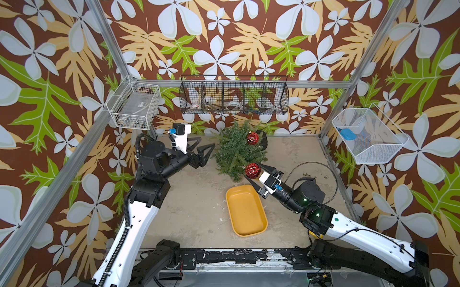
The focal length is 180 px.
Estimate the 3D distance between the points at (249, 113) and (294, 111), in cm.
35.4
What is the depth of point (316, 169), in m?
1.058
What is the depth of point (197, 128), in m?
1.225
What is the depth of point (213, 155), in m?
0.807
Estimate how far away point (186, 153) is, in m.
0.544
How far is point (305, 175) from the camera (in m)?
1.025
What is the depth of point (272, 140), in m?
1.202
